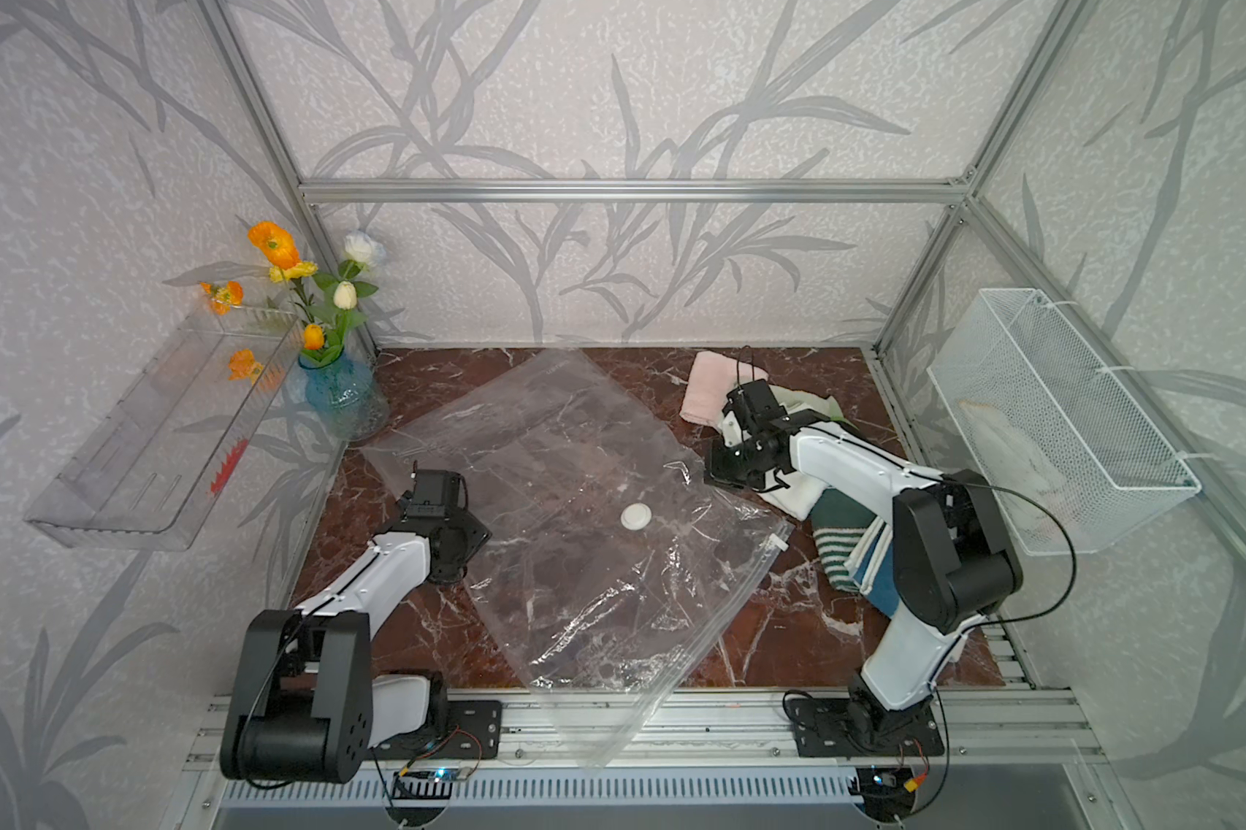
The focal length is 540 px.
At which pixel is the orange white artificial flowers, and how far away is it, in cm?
(330, 298), 91.1 cm
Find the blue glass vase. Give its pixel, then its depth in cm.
(342, 393), 98.6 cm
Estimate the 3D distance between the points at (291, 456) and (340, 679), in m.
0.677
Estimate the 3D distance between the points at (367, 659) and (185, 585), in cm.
47.4
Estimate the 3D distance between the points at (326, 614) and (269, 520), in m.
0.563
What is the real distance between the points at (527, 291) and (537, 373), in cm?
17.9
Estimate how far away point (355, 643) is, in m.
0.431
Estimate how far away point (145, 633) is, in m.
0.675
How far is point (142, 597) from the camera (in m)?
0.668
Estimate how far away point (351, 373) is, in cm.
99.2
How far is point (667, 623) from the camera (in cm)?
83.2
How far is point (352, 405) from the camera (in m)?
0.998
